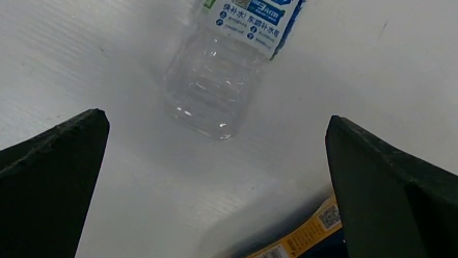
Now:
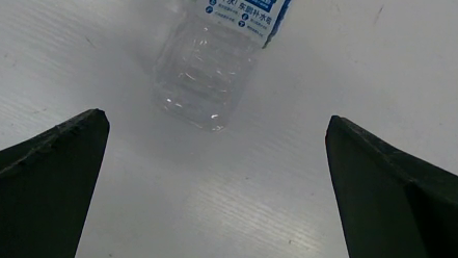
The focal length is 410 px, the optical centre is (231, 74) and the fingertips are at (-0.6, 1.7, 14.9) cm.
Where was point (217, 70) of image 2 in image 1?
[226, 80]
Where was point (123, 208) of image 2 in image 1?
[130, 215]
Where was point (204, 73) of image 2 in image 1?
[213, 83]
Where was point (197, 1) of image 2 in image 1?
[208, 14]
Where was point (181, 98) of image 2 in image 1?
[190, 107]
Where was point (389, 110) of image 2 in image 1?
[393, 123]
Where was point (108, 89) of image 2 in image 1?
[120, 98]
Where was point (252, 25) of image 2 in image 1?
[261, 37]
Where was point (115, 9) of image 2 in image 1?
[129, 21]
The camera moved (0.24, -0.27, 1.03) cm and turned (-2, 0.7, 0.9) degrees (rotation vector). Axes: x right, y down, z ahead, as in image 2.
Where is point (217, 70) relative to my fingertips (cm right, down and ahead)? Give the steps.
In image 1: (226, 80)
Lens distortion: small
With the camera's turn undone = (226, 80) rotated by (2, -0.7, -0.9) degrees = (221, 66)
Shift in x = 221 - 217 = 4 px, too small to triangulate
Depth by eye ≈ 26.3 cm
Right of the camera = (x - centre x) * depth / focal length = (217 - 231) * 26.3 / 410 = -0.9 cm
Down from the camera = (y - centre y) * depth / focal length = (70 - 74) * 26.3 / 410 = -0.3 cm
From the fingertips = (right, down, depth) - fingertips = (-0.9, -0.3, 26.3) - (-0.6, 1.7, 14.9) = (-0.3, -2.0, 11.4) cm
Would closing now pinch that exact spot? no
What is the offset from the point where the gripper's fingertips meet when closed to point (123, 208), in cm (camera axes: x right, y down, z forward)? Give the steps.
In image 1: (130, 215)
Lens distortion: small
With the camera's turn undone = (130, 215) rotated by (2, -0.7, -0.9) degrees = (128, 201)
Shift in y = 201 - 208 = -7 px, too small to triangulate
Depth by eye ≈ 33.5 cm
Right of the camera = (x - centre x) * depth / focal length = (123 - 231) * 33.5 / 410 = -8.8 cm
Down from the camera = (y - centre y) * depth / focal length = (208 - 74) * 33.5 / 410 = 10.9 cm
From the fingertips = (right, down, depth) - fingertips = (-8.8, 10.9, 33.5) - (-0.6, 1.7, 14.9) = (-8.2, 9.2, 18.6) cm
Would closing now pinch that exact spot? no
